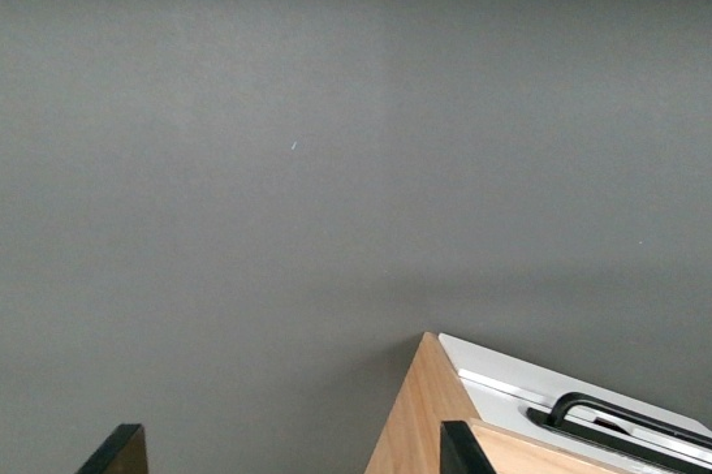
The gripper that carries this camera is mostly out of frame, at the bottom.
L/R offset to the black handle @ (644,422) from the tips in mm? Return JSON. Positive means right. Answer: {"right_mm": 278}
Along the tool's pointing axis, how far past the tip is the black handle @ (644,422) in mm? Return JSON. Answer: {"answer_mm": 250}
